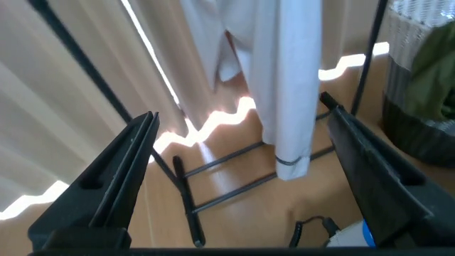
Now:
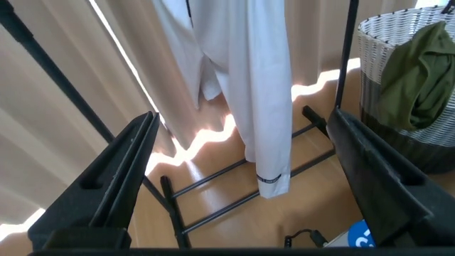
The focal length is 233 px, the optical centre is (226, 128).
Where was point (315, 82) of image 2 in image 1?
[334, 67]
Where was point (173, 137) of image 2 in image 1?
[186, 117]
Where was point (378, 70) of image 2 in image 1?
[409, 55]
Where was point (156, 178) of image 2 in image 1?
[169, 157]
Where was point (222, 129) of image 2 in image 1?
[235, 112]
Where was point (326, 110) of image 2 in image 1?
[346, 97]
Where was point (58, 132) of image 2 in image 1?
[74, 107]
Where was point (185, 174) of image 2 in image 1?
[197, 155]
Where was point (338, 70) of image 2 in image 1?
[362, 55]
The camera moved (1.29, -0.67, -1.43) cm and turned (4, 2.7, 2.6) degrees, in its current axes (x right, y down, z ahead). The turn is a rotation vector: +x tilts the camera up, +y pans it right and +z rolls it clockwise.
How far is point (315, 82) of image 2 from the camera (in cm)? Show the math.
In image 1: (334, 67)
Lens distortion: small
With the camera's turn undone = (334, 67) rotated by (-4, -2.7, -2.6) degrees = (317, 81)
Disparity in x = 317 - 315 = 2 px, too small to triangulate
Depth ~ 113.3 cm
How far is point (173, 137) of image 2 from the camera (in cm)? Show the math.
In image 1: (186, 117)
Lens distortion: small
With the camera's turn undone = (186, 117) rotated by (-4, -2.7, -2.6) degrees = (175, 135)
Disparity in x = 175 - 173 = 2 px, too small to triangulate
Depth ~ 100.4 cm
